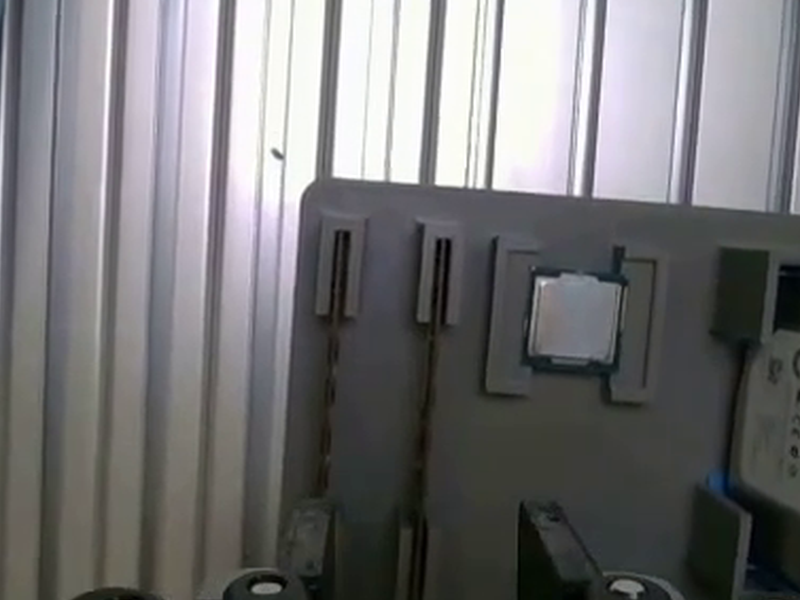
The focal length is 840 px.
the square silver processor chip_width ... 1.3 inches
